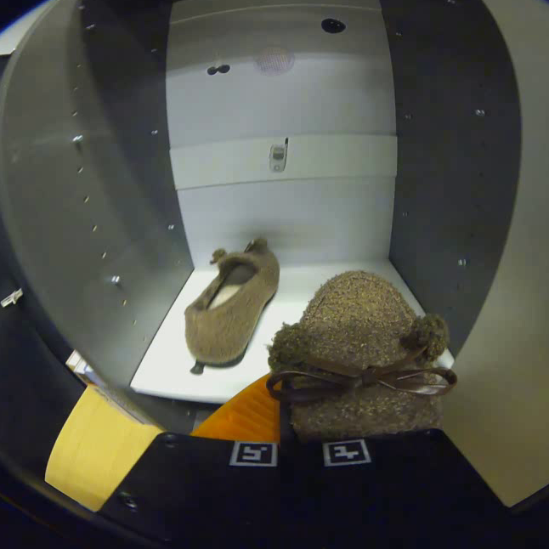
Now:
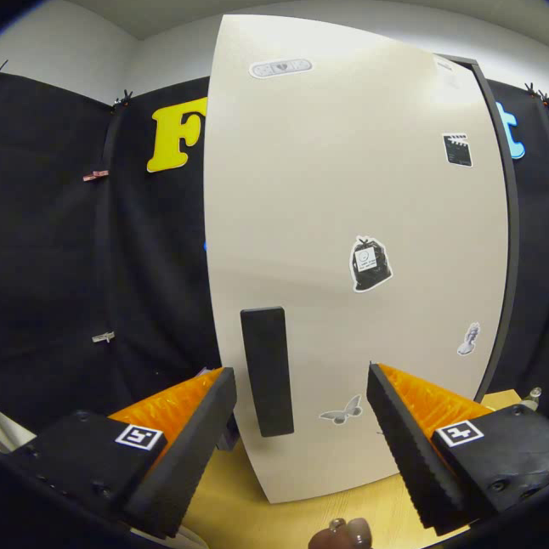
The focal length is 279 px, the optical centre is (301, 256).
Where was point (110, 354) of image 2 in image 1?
[24, 318]
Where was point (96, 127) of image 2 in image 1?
out of view
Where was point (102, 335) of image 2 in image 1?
[9, 297]
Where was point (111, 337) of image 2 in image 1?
[18, 298]
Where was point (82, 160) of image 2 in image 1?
out of view
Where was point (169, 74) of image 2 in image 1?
out of view
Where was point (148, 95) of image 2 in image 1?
out of view
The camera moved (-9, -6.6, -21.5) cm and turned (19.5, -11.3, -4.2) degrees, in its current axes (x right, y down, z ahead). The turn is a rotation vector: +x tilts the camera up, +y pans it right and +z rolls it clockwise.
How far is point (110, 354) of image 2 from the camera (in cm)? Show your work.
Match in image 1: (24, 318)
Lens distortion: too large to triangulate
Depth ~ 81.2 cm
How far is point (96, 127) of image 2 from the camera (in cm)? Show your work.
Match in image 1: out of view, so can't triangulate
Depth ~ 70.3 cm
